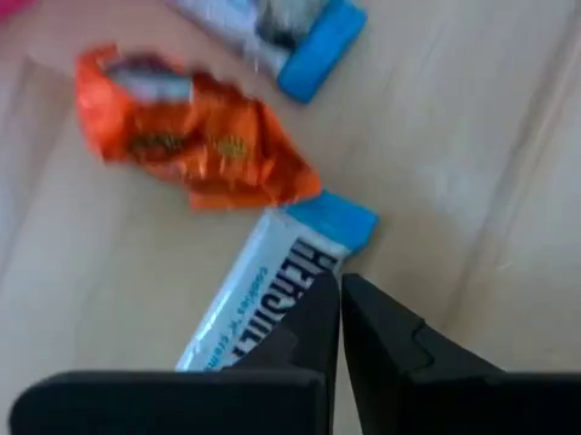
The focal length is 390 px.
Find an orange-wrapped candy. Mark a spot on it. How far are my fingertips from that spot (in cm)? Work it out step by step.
Where the fingertips would meet: at (339, 289), depth ≈ 11.0 cm
Orange-wrapped candy: at (172, 121), depth ≈ 10.1 cm
Forward = object depth − fingertip depth = 10.1 − 11.0 = -0.9 cm
Right of the fingertips ≈ -4.4 cm
Down from the fingertips ≈ -4.5 cm
Total distance = √(forward² + right² + down²) = √((-0.9)² + (-4.4)² + (-4.5)²) = 6.4 cm
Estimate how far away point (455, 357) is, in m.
0.06
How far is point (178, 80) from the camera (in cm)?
10.1
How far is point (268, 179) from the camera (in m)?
0.11
